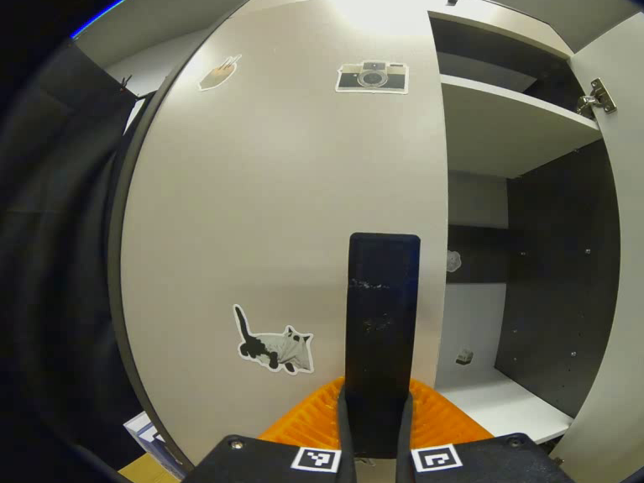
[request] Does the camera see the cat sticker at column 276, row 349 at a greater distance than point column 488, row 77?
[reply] No.
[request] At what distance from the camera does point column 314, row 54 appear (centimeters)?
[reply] Around 19.2 cm.
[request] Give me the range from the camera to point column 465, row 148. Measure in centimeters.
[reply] Around 33.4 cm.
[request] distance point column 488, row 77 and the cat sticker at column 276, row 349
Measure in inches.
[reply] Around 21.0 in.
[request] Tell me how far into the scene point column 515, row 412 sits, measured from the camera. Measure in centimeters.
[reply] Around 24.8 cm.
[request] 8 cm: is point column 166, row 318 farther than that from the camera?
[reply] Yes.
